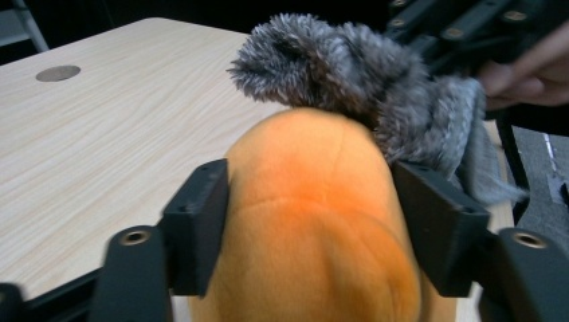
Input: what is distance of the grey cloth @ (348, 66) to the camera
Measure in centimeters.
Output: 10.5 centimeters.
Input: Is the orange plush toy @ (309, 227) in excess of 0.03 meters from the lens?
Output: Yes.
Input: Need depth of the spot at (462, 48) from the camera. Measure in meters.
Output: 0.121 meters.
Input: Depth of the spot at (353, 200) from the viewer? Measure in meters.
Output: 0.078 meters.
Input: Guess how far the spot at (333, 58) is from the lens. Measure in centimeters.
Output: 10.5 centimeters.
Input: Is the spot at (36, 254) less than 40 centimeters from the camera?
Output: Yes.
